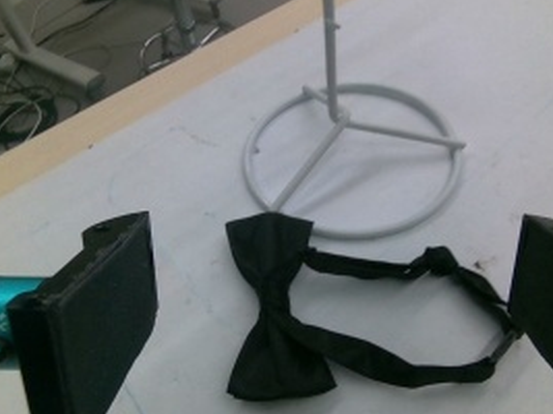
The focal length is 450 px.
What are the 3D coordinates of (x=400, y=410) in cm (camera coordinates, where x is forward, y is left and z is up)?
(18.9, -5.3, -8.7)

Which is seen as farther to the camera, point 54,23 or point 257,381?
point 54,23

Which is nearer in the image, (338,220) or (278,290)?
(278,290)

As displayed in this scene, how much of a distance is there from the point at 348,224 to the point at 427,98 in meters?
0.125

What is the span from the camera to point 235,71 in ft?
1.196

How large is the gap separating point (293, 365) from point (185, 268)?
0.283 ft

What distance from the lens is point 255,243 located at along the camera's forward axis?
23.7 centimetres

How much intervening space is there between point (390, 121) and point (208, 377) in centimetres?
20.2

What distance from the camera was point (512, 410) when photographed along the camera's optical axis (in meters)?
0.183

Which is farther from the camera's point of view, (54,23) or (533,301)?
(54,23)

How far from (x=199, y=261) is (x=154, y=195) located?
63mm

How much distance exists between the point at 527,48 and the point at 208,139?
0.252 meters

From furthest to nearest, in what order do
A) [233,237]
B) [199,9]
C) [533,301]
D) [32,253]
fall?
[199,9]
[32,253]
[233,237]
[533,301]

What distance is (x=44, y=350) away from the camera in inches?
2.56

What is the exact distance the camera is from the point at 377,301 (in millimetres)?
223

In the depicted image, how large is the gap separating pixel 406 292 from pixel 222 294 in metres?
0.095

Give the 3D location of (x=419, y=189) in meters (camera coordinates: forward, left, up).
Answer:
(0.265, -0.085, 0.010)

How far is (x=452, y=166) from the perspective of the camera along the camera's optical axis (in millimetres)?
270

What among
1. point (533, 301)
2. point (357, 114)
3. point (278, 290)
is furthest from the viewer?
point (357, 114)

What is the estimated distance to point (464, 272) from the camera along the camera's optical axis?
218mm

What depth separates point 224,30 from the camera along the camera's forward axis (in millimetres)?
1449

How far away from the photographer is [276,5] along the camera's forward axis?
1756mm

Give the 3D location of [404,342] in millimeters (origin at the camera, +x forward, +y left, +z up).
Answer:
(207, -60, -63)
